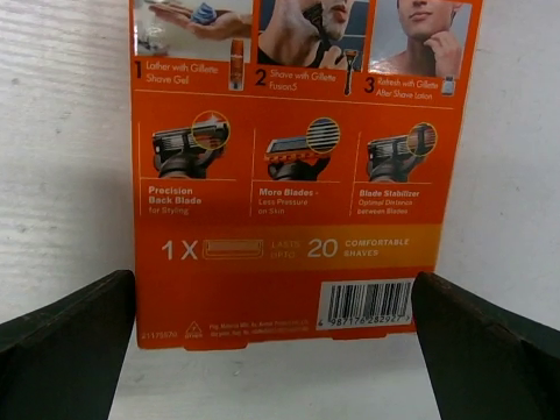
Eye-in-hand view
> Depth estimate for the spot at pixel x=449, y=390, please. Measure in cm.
Roughly 11.6 cm from the viewpoint.
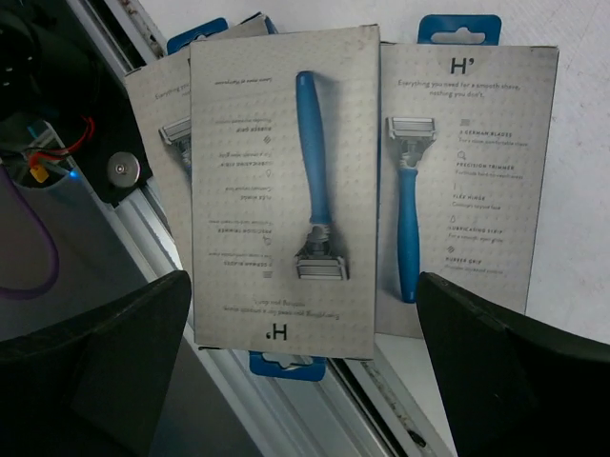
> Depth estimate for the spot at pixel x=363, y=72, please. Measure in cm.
Roughly 20.4 cm from the viewpoint.
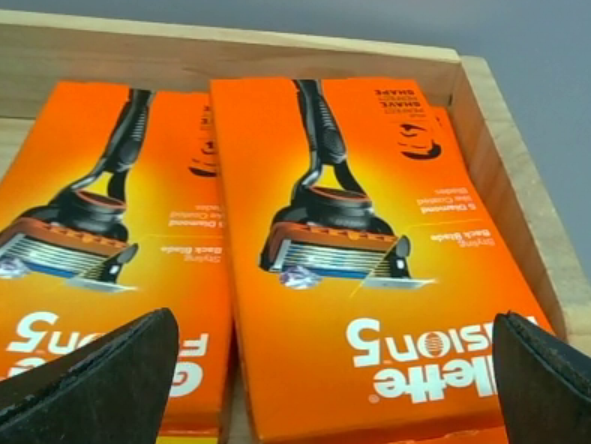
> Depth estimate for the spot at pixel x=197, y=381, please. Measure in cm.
Roughly 18.2 cm from the viewpoint.
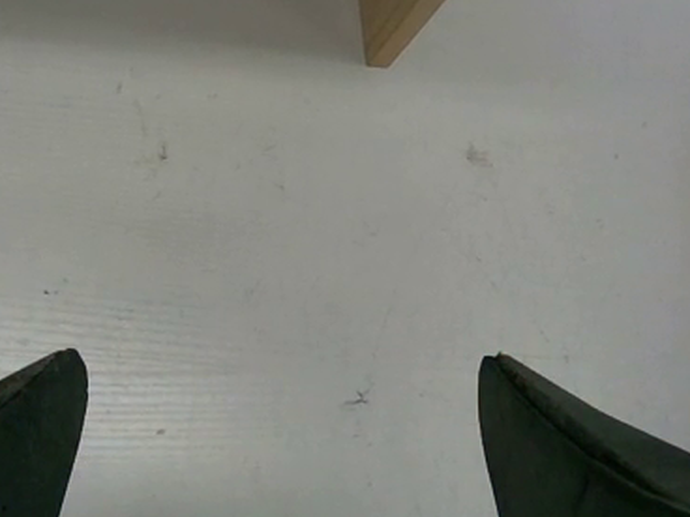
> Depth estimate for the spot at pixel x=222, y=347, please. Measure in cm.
Roughly 38.0 cm from the viewpoint.
